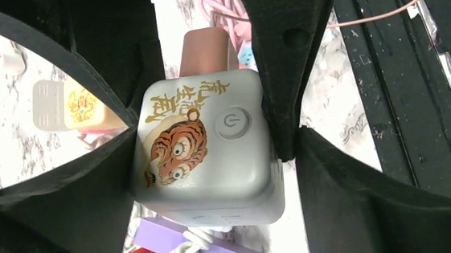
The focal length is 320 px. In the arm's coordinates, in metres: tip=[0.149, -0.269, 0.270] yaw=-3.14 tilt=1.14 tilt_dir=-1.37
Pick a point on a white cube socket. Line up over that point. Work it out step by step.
White cube socket: pixel (207, 169)
Going straight down, the gripper lands at: (221, 136)
Offset right in the image ≈ 0.008 m (measured in the arm's xy plane; from this camera angle, the point appears left of the landing spot)
Offset up in the image ≈ -0.015 m
Image right, in the arm's axes = (cos(yaw), sin(yaw)) = (cos(-3.14), sin(-3.14)) = (-1.000, -0.002)
Image up, in the arm's axes = (-sin(yaw), cos(yaw)) = (0.002, -1.000)
Move = offset right × image right + offset up × image up = 0.008 × (-1.000, -0.002) + (-0.015) × (0.002, -1.000) = (-0.008, 0.015) m
Goal = tip + move = (0.149, -0.269) + (-0.008, 0.015) = (0.141, -0.254) m
Distance to move = √((-0.008)² + 0.015²) = 0.017 m
Already lined up (within 0.02 m)? 0.017 < 0.02, so yes
